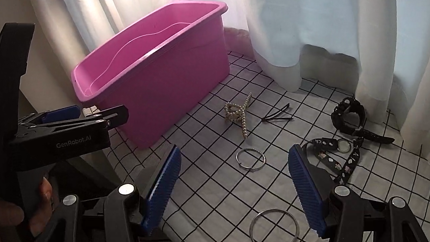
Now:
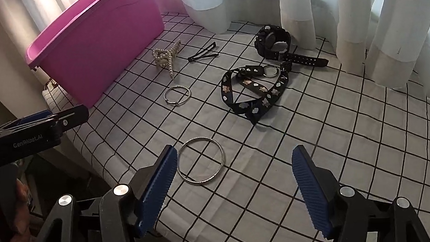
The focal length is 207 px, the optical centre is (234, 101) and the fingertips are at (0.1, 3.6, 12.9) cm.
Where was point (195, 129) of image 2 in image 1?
[270, 199]
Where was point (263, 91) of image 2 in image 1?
[339, 169]
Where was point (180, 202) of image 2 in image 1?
out of view
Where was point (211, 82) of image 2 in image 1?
[286, 150]
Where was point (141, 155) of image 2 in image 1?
[211, 218]
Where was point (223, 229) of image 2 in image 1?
out of view
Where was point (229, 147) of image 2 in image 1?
[303, 221]
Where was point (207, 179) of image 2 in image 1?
out of view
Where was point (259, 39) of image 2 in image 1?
[338, 112]
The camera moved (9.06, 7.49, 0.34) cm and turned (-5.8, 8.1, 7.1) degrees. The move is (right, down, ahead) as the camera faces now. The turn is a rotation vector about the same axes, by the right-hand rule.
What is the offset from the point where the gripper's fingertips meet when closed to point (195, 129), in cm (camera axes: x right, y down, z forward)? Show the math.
Match in image 1: (270, 199)
Lens distortion: too large to triangulate
Estimated depth ≈ 31.1 cm
Right of the camera ≈ -6.0 cm
Down from the camera ≈ 4.3 cm
Offset = (right, down, depth) - fingertips = (-6.0, 4.3, 31.1) - (0.1, 3.6, 12.9) = (-6.1, 0.7, 18.2) cm
Between the fingers? no
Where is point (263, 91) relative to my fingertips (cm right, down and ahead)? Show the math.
Match in image 1: (339, 169)
Lens distortion: too large to triangulate
Estimated depth ≈ 31.9 cm
Right of the camera = (x - centre x) * depth / focal length = (263 - 234) * 31.9 / 207 = 4.5 cm
Down from the camera = (y - centre y) * depth / focal length = (91 - 101) * 31.9 / 207 = -1.5 cm
Offset = (right, down, depth) - fingertips = (4.5, -1.5, 31.9) - (0.1, 3.6, 12.9) = (4.4, -5.1, 19.0) cm
Between the fingers? no
